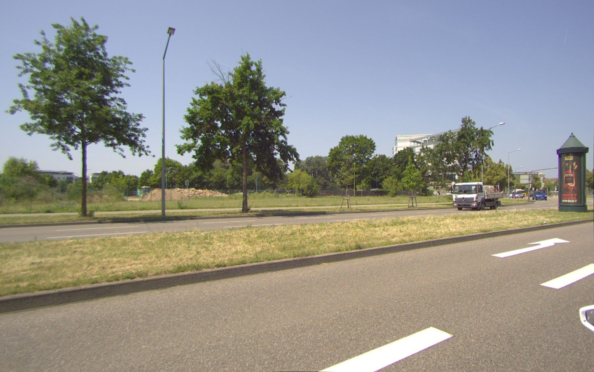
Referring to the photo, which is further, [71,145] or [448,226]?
[71,145]

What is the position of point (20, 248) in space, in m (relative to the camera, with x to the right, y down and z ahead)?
(-5.23, 1.08, 5.71)

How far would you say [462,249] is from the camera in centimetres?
755

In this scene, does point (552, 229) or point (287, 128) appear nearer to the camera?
point (552, 229)

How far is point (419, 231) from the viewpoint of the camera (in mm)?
8843

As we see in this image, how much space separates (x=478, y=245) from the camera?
8051mm

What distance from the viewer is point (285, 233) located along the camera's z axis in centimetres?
796

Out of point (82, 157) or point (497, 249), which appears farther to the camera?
point (82, 157)

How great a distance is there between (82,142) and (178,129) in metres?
5.49

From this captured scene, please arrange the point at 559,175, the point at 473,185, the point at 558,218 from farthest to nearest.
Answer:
1. the point at 473,185
2. the point at 559,175
3. the point at 558,218

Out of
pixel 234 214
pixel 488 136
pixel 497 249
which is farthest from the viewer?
pixel 488 136

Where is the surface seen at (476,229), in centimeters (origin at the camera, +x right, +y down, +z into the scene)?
(580, 130, 996)

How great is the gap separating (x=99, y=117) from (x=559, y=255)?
18809mm

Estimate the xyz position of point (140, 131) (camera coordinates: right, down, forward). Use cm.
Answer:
(-904, -308, 1737)

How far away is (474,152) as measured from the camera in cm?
3831

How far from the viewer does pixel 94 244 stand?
6564mm

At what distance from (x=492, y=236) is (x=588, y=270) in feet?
12.2

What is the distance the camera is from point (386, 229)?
940cm

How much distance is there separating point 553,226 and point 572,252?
600 centimetres

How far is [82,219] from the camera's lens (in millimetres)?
15356

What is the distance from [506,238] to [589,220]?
9.74 meters

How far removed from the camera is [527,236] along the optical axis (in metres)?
9.77

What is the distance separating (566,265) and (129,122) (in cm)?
1989
